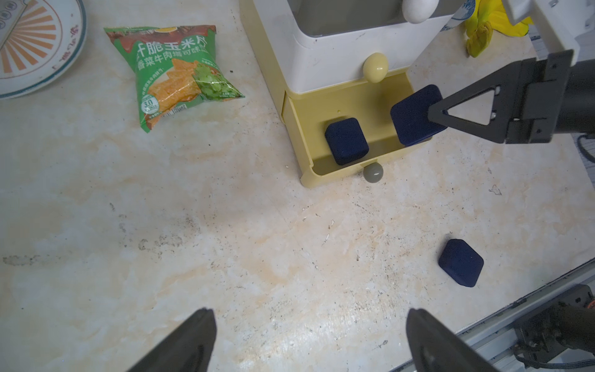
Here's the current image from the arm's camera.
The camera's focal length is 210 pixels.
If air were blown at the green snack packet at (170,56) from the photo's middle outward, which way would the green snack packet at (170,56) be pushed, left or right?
left

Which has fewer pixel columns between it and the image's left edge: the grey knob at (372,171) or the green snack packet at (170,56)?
the green snack packet

